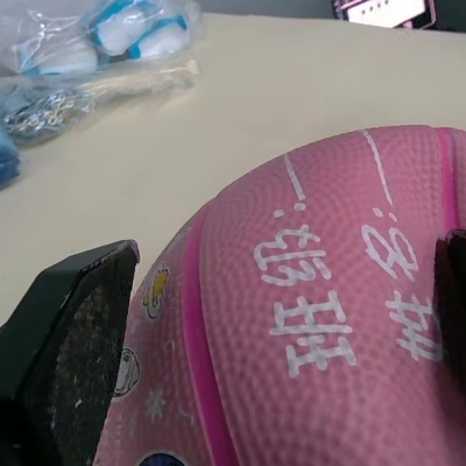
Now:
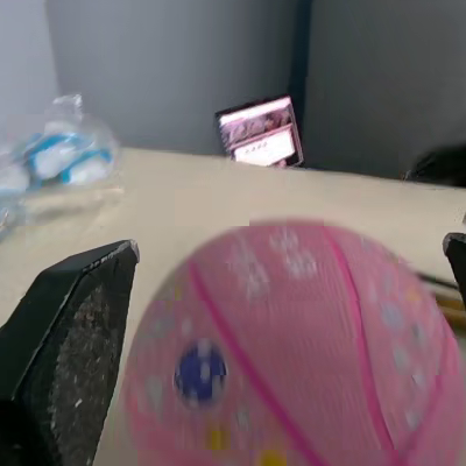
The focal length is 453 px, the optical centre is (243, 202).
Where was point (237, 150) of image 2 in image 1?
[350, 11]
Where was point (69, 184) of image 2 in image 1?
[139, 61]
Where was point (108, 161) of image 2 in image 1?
[185, 30]
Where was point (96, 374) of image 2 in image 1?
on the gripper
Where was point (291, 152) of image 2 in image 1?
[421, 10]
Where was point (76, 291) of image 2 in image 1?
on the gripper
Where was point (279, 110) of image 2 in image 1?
out of view
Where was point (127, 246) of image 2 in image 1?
on the gripper
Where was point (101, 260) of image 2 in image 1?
on the gripper
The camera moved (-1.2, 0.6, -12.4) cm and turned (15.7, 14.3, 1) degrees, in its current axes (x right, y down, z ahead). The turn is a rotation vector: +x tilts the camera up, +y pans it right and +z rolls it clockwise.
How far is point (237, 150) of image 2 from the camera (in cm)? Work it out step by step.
Match in image 1: (350, 11)
Lens distortion: small
Corrected for the turn = (350, 11) rotated by (-15.7, -14.3, -1) degrees = (229, 148)
Parallax in x = 229 - 237 = -8 px, too small to triangulate
Estimated depth ≈ 98.5 cm
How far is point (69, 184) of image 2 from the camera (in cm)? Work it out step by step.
Match in image 1: (139, 61)
Lens distortion: small
Corrected for the turn = (139, 61) rotated by (-15.7, -14.3, -1) degrees = (16, 186)
Parallax in x = 16 - 69 = -53 px
Pixels from centre = 16 - 243 = -227 px
Depth = (focal length * move right - pixels from centre * move ahead) / parallax = (453 * (-1.2) - (-227) * (-12.4)) / (-53) = (-543.6 - 2814.8) / (-53) = -3358.4 / (-53) = 63.4 cm
